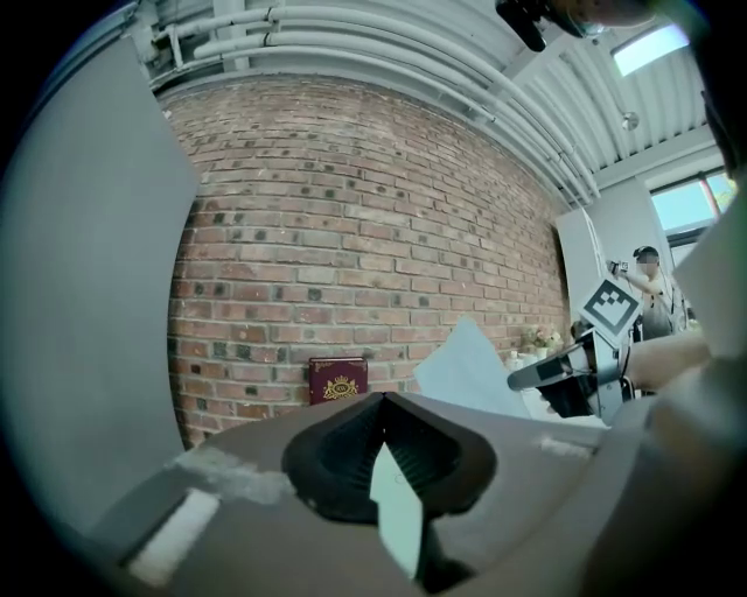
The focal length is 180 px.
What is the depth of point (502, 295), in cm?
72.9
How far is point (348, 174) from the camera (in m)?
0.56
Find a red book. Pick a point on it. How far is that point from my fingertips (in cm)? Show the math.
Where the fingertips would meet: pixel (388, 382), depth ≈ 11.0 cm
Red book: pixel (333, 378), depth ≈ 44.3 cm
Ahead = object depth - fingertip depth = 44.3 - 11.0 = 33.3 cm
Right of the fingertips ≈ -12.4 cm
Down from the fingertips ≈ 15.4 cm
Total distance = √(ahead² + right² + down²) = √(33.3² + (-12.4)² + 15.4²) = 38.7 cm
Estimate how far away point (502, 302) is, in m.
0.72
